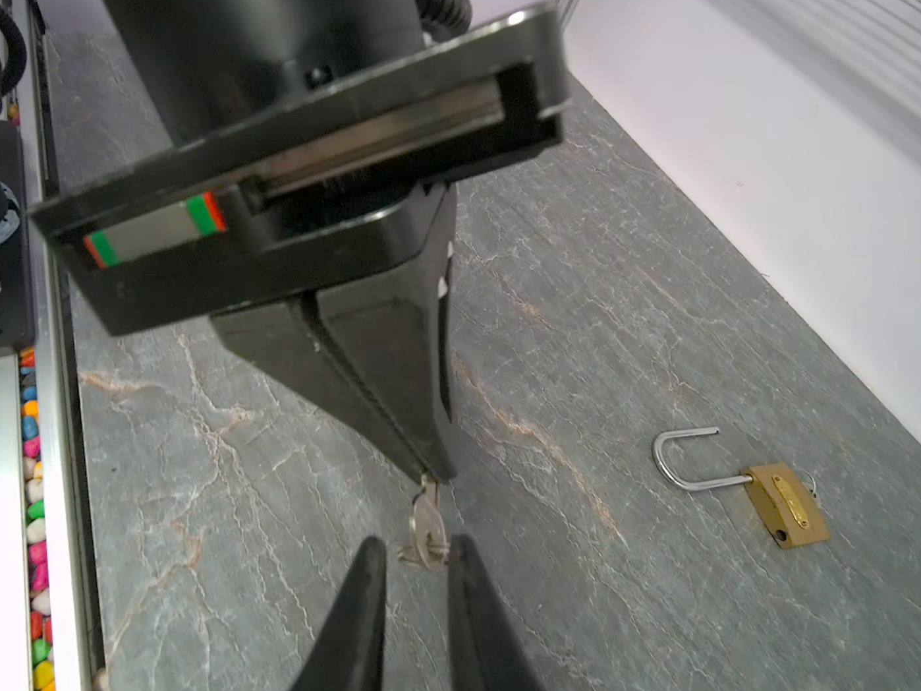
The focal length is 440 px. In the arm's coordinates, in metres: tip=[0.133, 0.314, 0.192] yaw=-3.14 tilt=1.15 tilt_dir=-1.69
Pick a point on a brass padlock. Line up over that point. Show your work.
Brass padlock: at (784, 500)
Spot straight below the gripper: (319, 635)
Offset right in the image: about 0.349 m
Offset up in the image: about 0.083 m
Image right, in the arm's axes = (cos(yaw), sin(yaw)) = (cos(-3.14), sin(-3.14)) = (-1.000, -0.002)
Image up, in the arm's axes = (-sin(yaw), cos(yaw)) = (0.002, -1.000)
Move = offset right * image right + offset up * image up = 0.349 * (-1.000, -0.002) + 0.083 * (0.002, -1.000) = (-0.349, -0.084) m
Target = tip + move = (0.133, 0.314) + (-0.349, -0.084) = (-0.216, 0.230) m
Length of the move = sqrt((-0.349)^2 + (-0.084)^2) = 0.359 m
Lined up before the move (within 0.02 m)? 0.359 >= 0.02, so no
